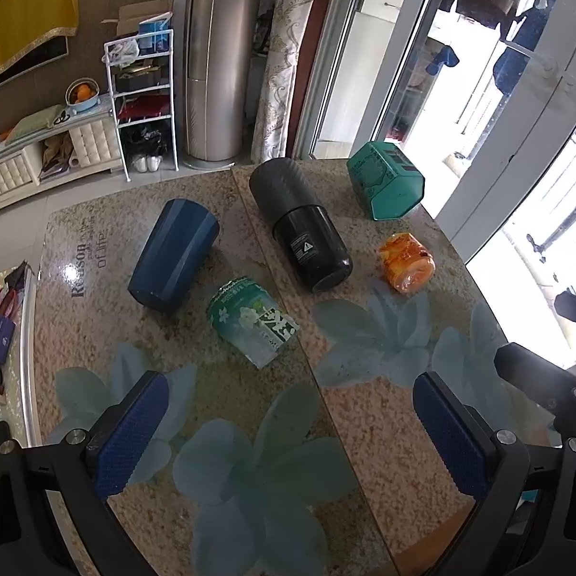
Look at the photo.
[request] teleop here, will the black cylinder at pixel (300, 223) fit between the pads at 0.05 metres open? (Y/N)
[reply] N
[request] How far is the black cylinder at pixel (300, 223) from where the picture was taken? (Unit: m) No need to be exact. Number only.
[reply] 0.33
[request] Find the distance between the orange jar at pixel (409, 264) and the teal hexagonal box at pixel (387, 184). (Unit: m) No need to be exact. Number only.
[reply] 0.13
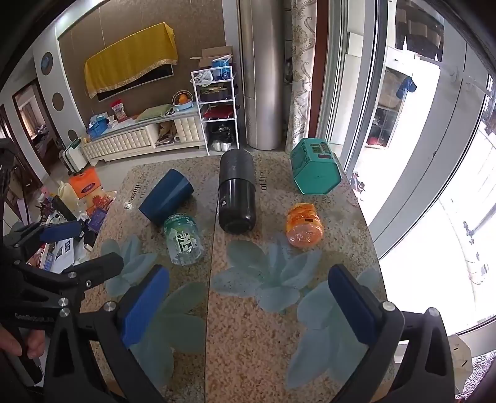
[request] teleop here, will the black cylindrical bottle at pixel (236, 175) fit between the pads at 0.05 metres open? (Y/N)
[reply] N
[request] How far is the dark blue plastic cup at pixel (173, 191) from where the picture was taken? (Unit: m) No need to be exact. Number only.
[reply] 0.38
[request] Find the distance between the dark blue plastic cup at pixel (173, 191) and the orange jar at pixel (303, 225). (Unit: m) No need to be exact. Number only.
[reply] 0.27
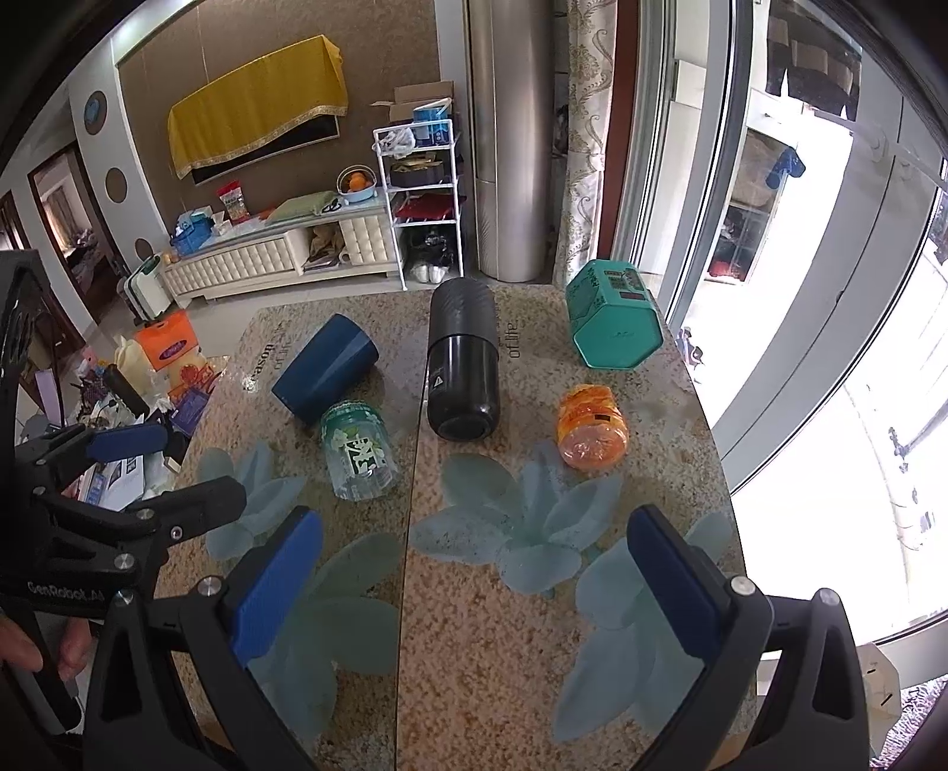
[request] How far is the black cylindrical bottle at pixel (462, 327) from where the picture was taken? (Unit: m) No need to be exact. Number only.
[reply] 0.36
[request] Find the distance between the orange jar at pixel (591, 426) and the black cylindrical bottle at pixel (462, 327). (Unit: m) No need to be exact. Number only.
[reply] 0.16
